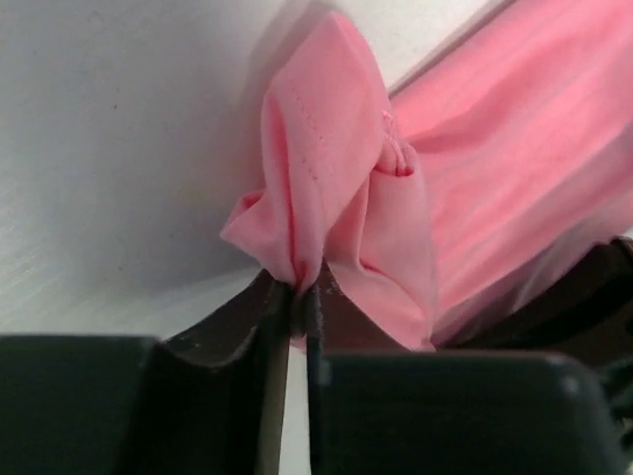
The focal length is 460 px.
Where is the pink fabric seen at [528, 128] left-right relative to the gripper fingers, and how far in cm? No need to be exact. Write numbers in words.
Nine centimetres to the right
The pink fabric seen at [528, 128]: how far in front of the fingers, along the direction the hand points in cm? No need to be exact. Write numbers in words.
Five centimetres
